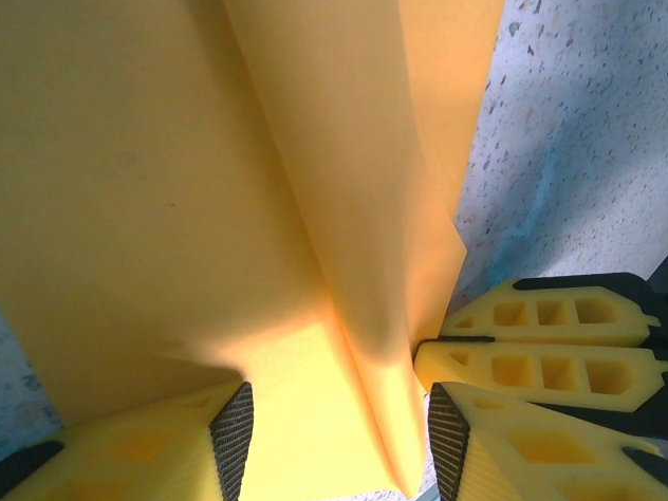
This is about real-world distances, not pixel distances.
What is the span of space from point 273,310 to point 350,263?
0.02m

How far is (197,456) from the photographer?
6.6 cm

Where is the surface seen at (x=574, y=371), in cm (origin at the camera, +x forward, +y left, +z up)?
(10.9, -6.4, -3.2)

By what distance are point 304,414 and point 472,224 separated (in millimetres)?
75

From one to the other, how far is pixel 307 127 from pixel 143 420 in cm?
5.7

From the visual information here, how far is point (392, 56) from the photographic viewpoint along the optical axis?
0.07 metres

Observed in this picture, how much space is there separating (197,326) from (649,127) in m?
0.23

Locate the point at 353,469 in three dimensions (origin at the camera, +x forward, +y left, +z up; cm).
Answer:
(14.8, -0.7, -7.9)

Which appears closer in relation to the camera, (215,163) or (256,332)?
(215,163)

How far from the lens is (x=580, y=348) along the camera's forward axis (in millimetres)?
113

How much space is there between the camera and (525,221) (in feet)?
0.50

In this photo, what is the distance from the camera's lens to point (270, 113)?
0.07m

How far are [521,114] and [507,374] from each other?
0.08 metres

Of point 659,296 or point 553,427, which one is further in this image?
point 659,296

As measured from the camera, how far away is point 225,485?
82mm

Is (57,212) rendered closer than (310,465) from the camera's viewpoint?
Yes

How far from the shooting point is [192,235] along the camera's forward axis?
6.7 centimetres

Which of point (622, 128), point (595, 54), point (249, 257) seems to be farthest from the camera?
point (622, 128)

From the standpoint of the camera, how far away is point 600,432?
6.6 centimetres

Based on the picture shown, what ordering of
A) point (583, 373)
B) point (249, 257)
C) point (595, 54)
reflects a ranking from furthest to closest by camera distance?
1. point (595, 54)
2. point (583, 373)
3. point (249, 257)

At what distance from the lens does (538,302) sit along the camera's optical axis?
0.431 ft

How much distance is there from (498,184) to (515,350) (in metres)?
0.05

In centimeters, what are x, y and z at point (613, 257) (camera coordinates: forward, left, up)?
(27.8, -19.0, -0.5)
